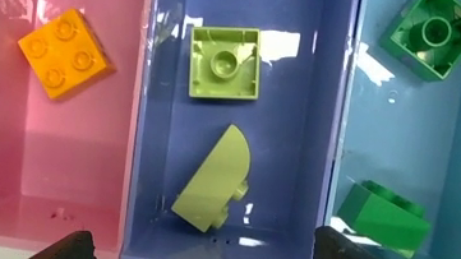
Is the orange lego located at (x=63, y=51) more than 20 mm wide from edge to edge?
yep
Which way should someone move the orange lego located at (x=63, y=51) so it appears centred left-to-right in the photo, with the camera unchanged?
right
